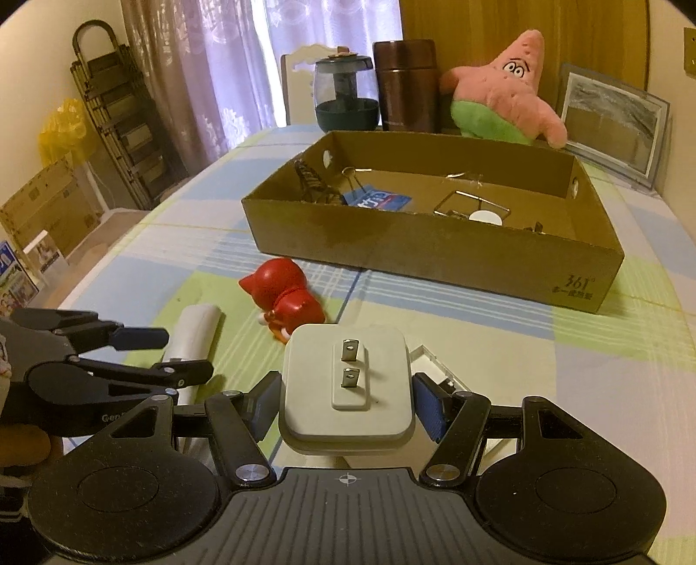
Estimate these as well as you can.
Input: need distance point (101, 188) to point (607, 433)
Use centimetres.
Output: 221.7
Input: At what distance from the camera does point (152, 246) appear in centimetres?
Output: 37.7
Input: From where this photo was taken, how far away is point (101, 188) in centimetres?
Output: 144.5
